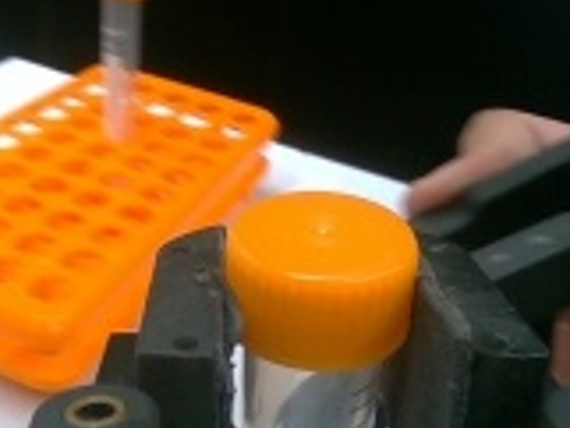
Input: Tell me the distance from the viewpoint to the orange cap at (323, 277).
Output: 9.2 cm, roughly.
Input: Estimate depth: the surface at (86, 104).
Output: 43.5 cm, roughly.
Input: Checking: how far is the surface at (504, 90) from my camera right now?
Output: I'd estimate 104.0 cm.
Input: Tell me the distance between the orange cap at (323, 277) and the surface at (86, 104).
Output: It comes to 36.9 cm.
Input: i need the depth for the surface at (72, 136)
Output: I'd say 39.9 cm.
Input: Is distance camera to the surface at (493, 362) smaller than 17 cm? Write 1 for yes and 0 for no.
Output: 1
